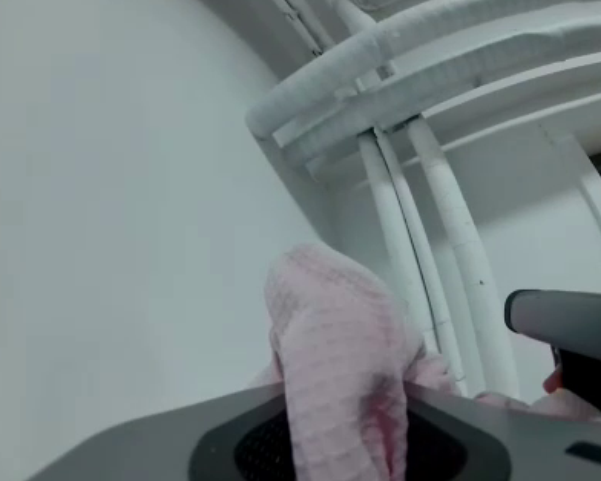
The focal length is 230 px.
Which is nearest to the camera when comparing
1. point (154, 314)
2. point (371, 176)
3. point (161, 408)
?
point (161, 408)

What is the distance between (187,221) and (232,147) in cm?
31.4

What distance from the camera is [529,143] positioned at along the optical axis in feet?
2.079

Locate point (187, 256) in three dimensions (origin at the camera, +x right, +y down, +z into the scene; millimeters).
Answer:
(-222, 28, 447)

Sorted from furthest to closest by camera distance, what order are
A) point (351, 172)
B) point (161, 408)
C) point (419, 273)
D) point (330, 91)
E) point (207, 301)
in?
point (351, 172) > point (330, 91) > point (419, 273) > point (207, 301) > point (161, 408)

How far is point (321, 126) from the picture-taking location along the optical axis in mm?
842

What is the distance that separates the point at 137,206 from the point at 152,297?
168 mm

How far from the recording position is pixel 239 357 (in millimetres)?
439

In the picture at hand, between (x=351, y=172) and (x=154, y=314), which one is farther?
(x=351, y=172)

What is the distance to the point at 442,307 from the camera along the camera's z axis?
525mm

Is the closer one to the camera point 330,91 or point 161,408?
point 161,408

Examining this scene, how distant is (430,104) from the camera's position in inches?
26.95

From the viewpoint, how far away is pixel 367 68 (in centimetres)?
61.4

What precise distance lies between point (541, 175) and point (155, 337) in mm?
1223

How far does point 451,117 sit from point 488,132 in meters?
0.174

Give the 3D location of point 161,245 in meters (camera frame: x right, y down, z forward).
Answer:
(-0.256, 0.005, 0.411)

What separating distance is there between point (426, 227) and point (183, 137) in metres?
0.842

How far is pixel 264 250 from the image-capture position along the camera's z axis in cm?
63.5

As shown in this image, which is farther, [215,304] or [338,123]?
[338,123]

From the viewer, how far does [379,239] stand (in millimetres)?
931

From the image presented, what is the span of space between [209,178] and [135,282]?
0.312 m

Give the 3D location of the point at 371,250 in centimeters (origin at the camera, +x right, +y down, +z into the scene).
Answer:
(29.7, 3.9, 93.9)

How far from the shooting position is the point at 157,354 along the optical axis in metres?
0.325
